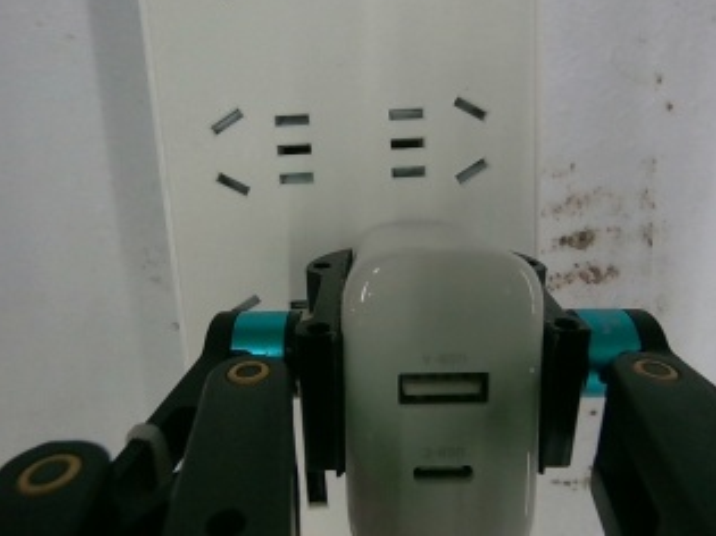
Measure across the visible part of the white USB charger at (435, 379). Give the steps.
True span ≈ 3.1 cm
Edge pixels: (344, 379), (539, 379)
Span in the image = 539 - 344 = 195 px
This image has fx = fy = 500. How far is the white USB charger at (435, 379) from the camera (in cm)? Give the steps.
Depth = focal length · true span / span in the image = 500 · 3.1 / 195 = 7.9 cm
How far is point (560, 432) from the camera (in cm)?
8.0
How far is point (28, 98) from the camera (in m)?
0.132
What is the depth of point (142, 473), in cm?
6.3
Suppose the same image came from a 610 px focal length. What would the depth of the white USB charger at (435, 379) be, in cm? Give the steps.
Depth = focal length · true span / span in the image = 610 · 3.1 / 195 = 9.7 cm
